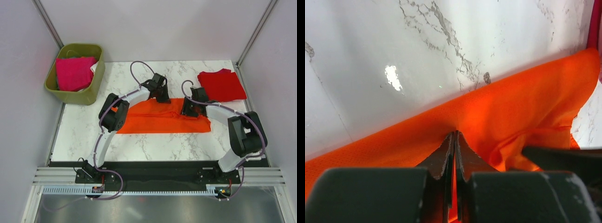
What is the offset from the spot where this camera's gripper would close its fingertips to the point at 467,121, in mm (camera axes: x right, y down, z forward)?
(11, -11, 4)

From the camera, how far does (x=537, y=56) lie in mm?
184

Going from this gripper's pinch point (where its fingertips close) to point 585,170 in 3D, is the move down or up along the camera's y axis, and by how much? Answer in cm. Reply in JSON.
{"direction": "down", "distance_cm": 3.8}

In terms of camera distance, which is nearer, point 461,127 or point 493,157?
point 461,127

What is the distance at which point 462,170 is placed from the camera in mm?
73

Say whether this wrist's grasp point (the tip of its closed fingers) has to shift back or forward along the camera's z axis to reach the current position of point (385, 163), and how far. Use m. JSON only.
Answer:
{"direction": "back", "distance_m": 0.025}

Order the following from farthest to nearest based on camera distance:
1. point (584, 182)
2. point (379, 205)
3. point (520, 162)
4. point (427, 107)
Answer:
point (520, 162) → point (584, 182) → point (427, 107) → point (379, 205)

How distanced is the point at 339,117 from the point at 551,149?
0.194 meters

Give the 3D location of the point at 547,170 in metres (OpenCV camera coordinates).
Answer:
(0.102, 0.065, 0.201)

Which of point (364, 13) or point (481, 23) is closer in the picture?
point (364, 13)

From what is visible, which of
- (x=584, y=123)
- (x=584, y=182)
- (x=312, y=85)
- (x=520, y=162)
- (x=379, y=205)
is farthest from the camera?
(x=584, y=123)

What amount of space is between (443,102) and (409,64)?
0.039 m

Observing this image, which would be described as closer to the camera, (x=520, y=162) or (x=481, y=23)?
(x=481, y=23)

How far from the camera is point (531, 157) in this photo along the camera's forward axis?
0.208 metres

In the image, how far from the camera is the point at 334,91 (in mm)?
99

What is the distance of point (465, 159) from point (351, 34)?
8.8 centimetres

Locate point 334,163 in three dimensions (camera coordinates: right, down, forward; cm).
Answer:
(-7.2, 3.1, 10.7)

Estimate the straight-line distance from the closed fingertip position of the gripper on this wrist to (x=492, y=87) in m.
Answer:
0.052

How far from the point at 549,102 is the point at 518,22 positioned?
0.313 ft

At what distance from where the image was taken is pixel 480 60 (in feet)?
0.480

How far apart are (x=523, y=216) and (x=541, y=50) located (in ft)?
0.627

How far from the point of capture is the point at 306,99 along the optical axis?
9.3 cm

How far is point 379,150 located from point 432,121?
0.133 feet

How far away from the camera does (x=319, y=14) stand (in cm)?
8.6

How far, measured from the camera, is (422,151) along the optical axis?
0.453 feet

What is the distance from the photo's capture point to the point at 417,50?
11.7 centimetres

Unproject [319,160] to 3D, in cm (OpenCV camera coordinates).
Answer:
(-7.8, 2.8, 10.3)
